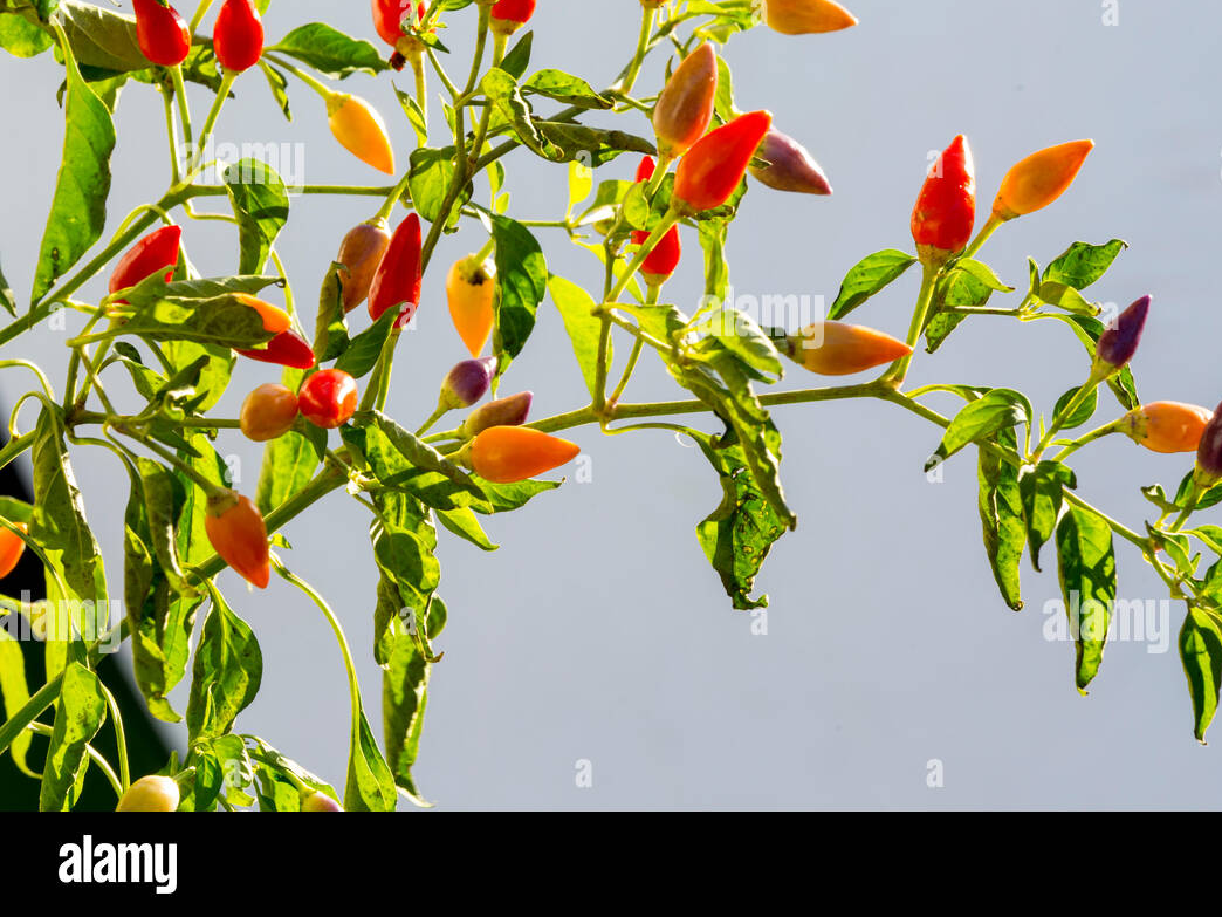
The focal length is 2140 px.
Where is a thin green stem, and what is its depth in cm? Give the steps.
Position in the image: (913, 326)
Endpoints: (893, 387), (933, 267)
Size in the image = √((933 − 893)² + (387 − 267)²) = 126 px
Physical size ≈ 2.7 cm
Distance from the camera = focal length × physical size / size in the image = 2140 × 2.7 / 126 = 45.9 cm
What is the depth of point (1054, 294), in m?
0.463
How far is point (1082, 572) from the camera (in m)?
0.436
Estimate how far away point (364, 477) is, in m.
0.450
